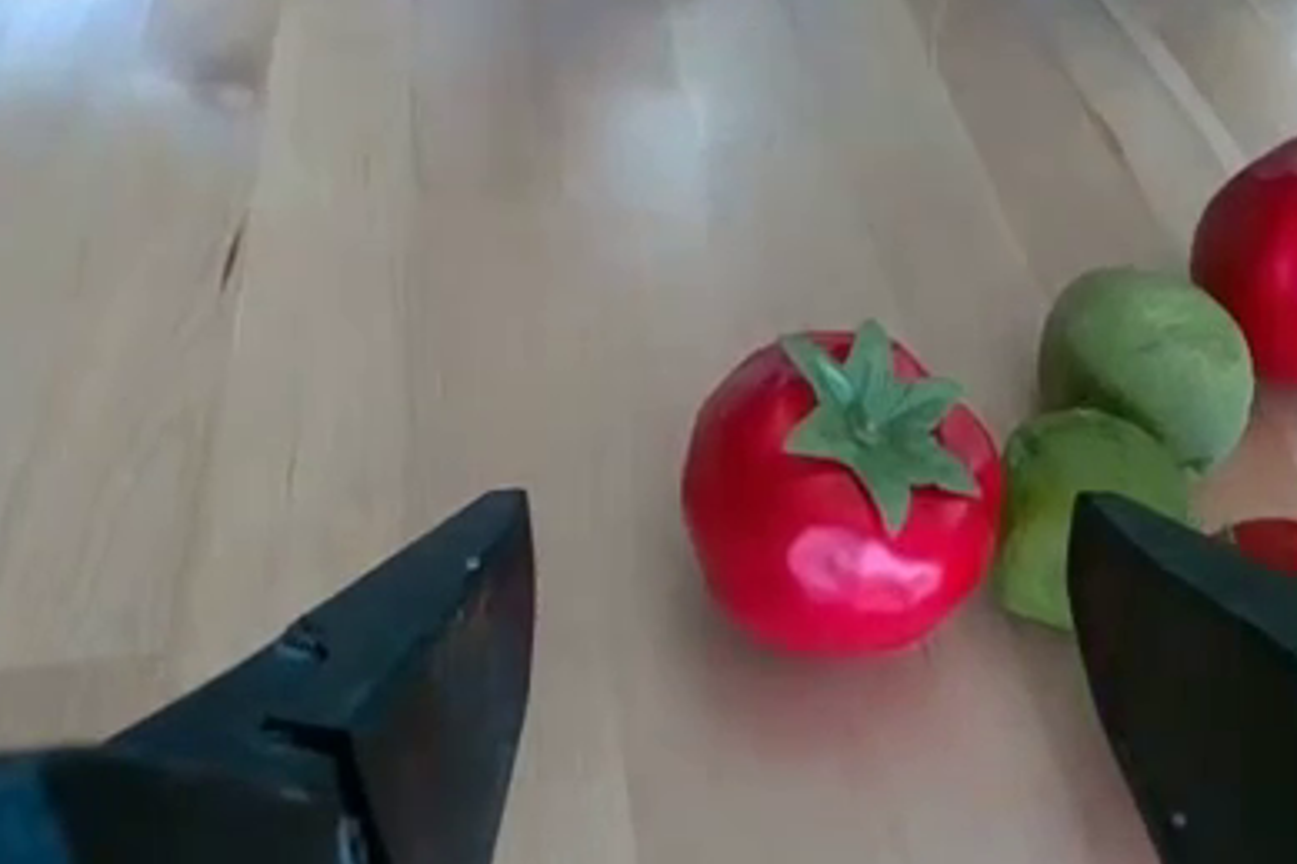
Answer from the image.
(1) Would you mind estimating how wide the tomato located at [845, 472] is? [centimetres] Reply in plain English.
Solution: I'd put it at 6.5 cm.
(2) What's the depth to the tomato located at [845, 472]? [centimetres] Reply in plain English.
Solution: Estimated at 20.9 cm.
